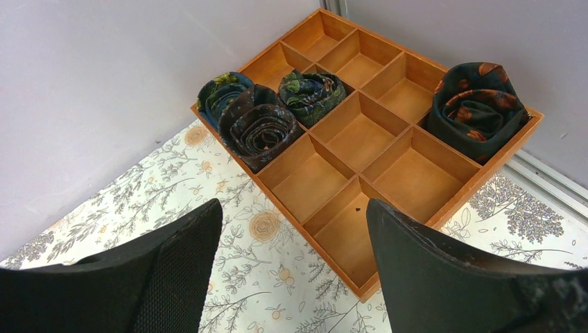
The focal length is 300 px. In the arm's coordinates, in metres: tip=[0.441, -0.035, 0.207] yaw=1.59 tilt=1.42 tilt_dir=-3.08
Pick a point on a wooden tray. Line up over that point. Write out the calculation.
Wooden tray: pixel (407, 176)
Going straight down, the gripper lands at: (340, 271)
Error right in the picture ≈ 0.081 m
Error up in the picture ≈ 0.111 m
Picture right, in the arm's axes = (cos(yaw), sin(yaw)) = (cos(1.59), sin(1.59)) = (-0.019, 1.000)
Picture up, in the arm's axes = (-sin(yaw), cos(yaw)) = (-1.000, -0.019)
Move = error right × picture right + error up × picture up = 0.081 × (-0.019, 1.000) + 0.111 × (-1.000, -0.019) = (-0.113, 0.079) m
New position = tip + move = (0.441, -0.035) + (-0.113, 0.079) = (0.328, 0.044) m
Length of the move = √((-0.113)² + 0.079²) = 0.138 m
Already lined up (within 0.02 m)? 0.138 ≥ 0.02, so no
